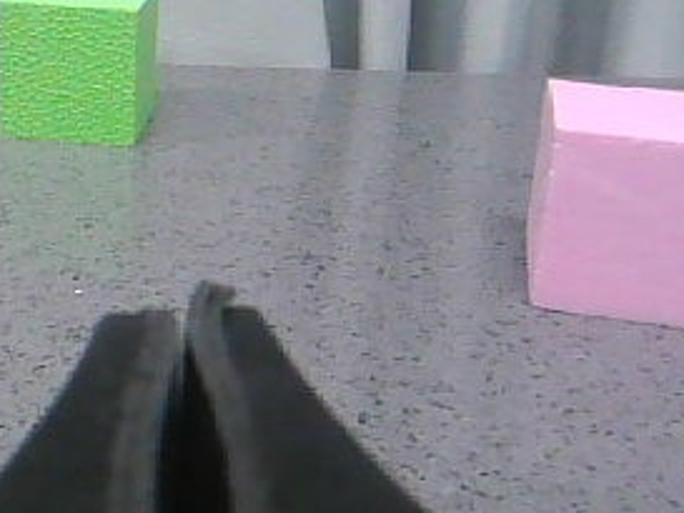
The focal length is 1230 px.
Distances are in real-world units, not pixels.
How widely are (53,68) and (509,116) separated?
22.3 cm

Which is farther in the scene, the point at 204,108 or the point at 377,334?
the point at 204,108

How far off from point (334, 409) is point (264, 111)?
266mm

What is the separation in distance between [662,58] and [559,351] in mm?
365

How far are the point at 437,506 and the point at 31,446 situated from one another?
8.55 inches

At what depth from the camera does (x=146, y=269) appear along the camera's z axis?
40.1 cm

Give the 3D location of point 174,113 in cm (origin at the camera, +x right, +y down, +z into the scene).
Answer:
(-7.7, -6.5, 56.0)

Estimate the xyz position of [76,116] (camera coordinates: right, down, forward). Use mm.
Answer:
(-111, -58, 506)

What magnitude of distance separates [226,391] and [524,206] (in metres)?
0.40

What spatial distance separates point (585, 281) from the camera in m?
0.40

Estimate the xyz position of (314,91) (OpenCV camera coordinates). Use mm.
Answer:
(-13, -82, 613)

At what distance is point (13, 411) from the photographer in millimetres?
315

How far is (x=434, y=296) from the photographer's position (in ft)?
1.32

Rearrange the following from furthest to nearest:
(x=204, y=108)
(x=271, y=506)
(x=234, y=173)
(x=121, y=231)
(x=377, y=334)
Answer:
1. (x=204, y=108)
2. (x=234, y=173)
3. (x=121, y=231)
4. (x=377, y=334)
5. (x=271, y=506)

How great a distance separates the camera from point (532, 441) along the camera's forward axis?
0.33 meters

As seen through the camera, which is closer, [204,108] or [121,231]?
[121,231]

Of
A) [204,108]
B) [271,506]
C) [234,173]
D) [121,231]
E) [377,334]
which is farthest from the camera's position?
[204,108]

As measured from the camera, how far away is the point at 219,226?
44.0 cm

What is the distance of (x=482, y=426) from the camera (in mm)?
333

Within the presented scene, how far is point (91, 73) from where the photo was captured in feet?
1.63

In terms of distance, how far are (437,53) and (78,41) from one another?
0.26 metres

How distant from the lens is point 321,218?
456 millimetres
